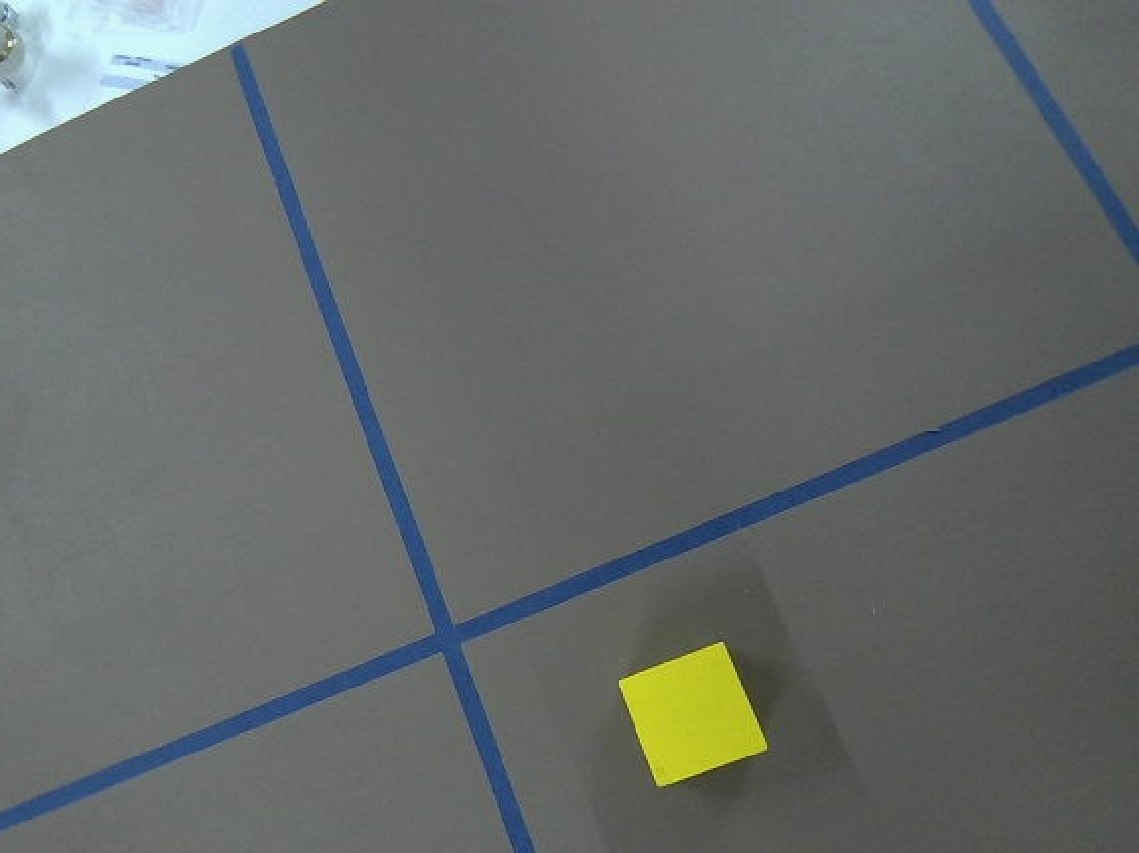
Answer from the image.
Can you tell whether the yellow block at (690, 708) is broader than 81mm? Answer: no
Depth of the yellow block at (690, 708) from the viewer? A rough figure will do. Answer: 40cm
